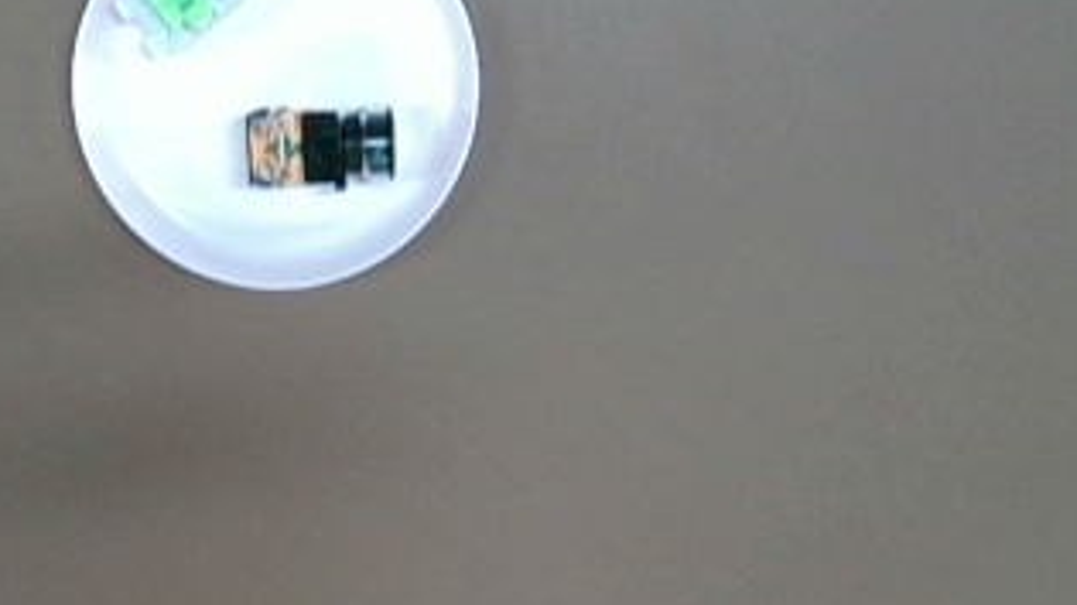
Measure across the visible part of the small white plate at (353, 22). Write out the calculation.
Real size ≈ 18.4 cm
Edges: (73, 85), (476, 85)
Size in pixels = 476 − 73 = 403 px
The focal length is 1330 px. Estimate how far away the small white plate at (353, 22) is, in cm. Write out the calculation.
Depth = focal length × real size / size in pixels = 1330 × 18.4 / 403 = 60.7 cm
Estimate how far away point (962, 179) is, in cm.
63.0
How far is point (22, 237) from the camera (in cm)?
62.6
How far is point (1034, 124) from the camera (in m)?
0.626
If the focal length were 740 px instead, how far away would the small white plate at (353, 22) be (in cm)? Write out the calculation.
Depth = focal length × real size / size in pixels = 740 × 18.4 / 403 = 33.8 cm
